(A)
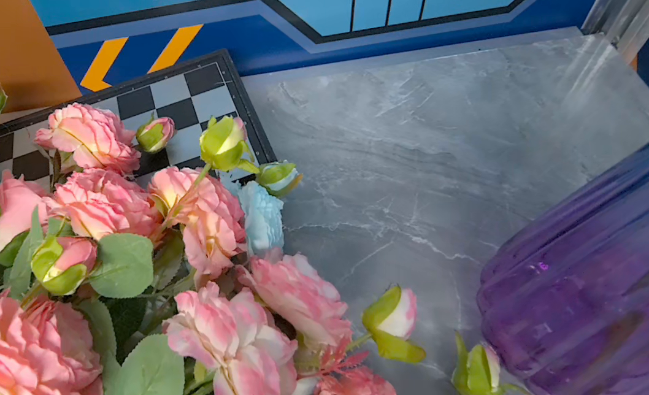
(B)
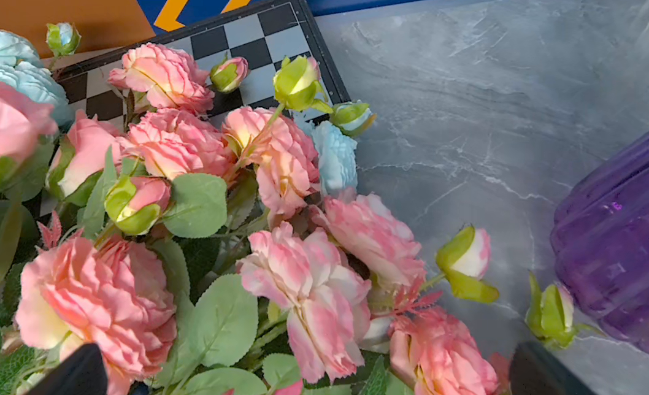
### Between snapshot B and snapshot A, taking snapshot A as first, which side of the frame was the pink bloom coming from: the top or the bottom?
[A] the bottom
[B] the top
A

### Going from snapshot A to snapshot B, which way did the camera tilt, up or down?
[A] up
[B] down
B

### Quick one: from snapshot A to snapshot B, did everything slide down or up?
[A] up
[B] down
A

